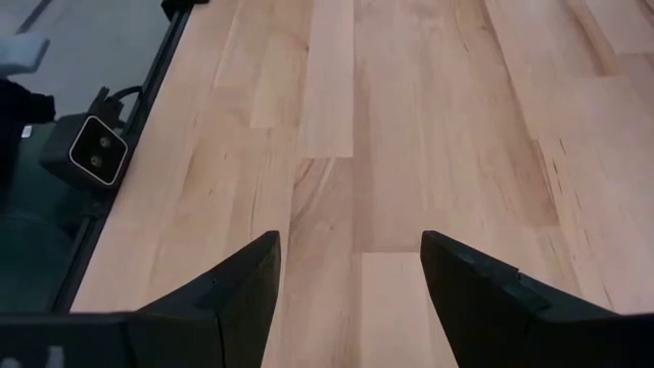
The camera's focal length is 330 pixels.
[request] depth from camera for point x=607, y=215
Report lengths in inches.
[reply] 8.6 inches
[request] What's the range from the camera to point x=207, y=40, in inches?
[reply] 14.3 inches
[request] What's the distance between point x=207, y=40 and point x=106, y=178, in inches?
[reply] 7.6 inches
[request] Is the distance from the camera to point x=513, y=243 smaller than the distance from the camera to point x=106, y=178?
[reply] yes
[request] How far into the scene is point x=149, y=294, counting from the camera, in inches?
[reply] 8.8 inches
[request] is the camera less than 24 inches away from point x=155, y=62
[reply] yes
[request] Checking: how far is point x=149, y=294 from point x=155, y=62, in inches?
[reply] 9.8 inches
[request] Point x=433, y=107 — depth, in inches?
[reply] 11.1 inches
